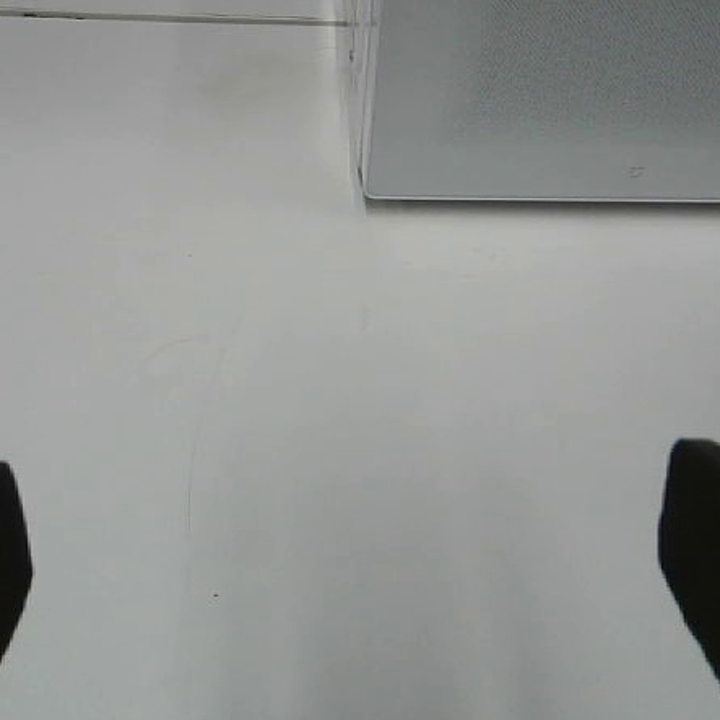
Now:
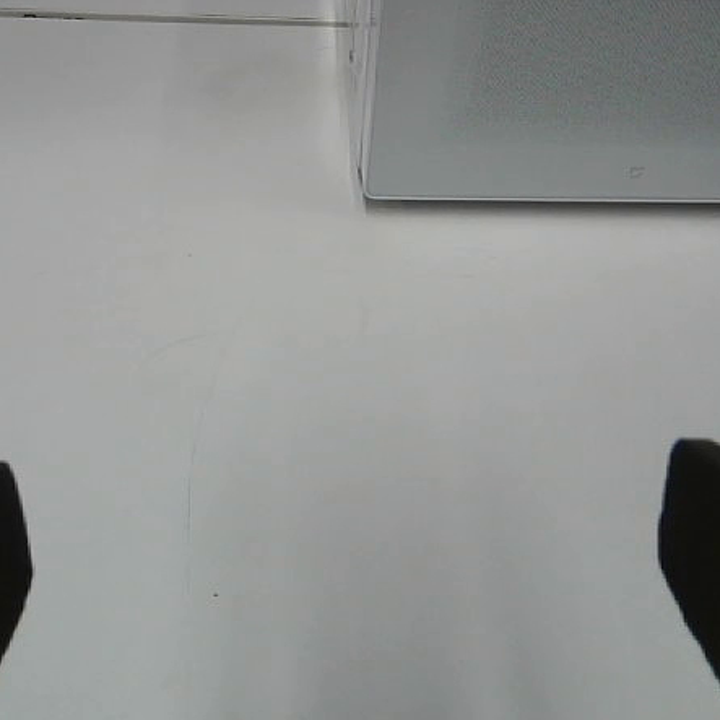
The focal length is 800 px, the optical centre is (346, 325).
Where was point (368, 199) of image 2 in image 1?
[368, 198]
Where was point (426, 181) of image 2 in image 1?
[426, 180]
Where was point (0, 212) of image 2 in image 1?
[0, 212]
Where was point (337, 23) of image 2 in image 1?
[337, 23]
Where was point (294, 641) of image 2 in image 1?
[294, 642]
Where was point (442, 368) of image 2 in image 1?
[443, 368]
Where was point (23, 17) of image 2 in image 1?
[23, 16]
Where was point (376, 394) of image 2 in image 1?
[376, 394]
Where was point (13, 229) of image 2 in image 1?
[13, 229]
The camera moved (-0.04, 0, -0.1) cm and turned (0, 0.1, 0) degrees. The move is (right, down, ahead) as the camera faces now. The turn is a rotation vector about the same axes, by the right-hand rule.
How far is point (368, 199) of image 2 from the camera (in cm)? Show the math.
Match in image 1: (368, 198)
Lens distortion: small
Corrected for the turn = (368, 198) rotated by (0, -0.1, 0) degrees = (367, 198)
Shift in x = 367 − 368 = -1 px, too small to triangulate
Estimated depth ≈ 55.0 cm
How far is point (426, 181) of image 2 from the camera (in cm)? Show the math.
Match in image 1: (426, 180)
Lens distortion: small
Corrected for the turn = (426, 180) rotated by (0, -0.1, 0) degrees = (425, 180)
Shift in x = 425 − 426 = -1 px, too small to triangulate
Estimated depth ≈ 51.7 cm
